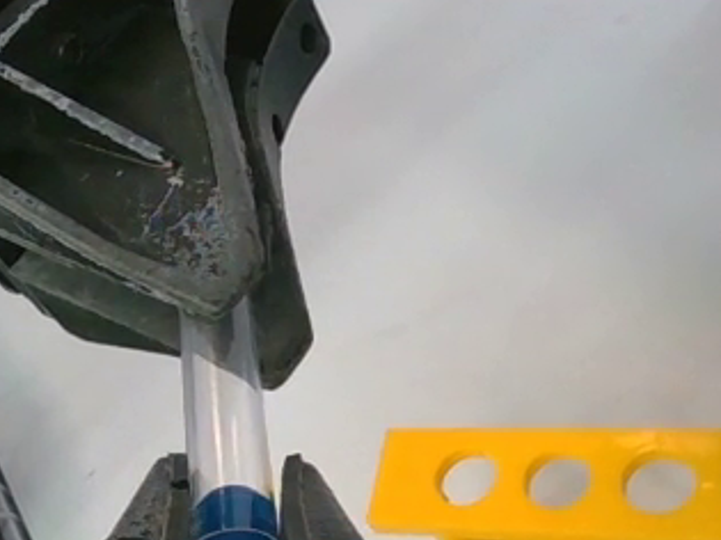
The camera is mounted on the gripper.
**The spot at [78, 90] is how far from the camera? Round it.**
About 19 cm

**The spot at [369, 371] is how far from the camera? Round it.**
About 51 cm

**The spot at [646, 204] is how far from the camera? Round it.**
About 50 cm

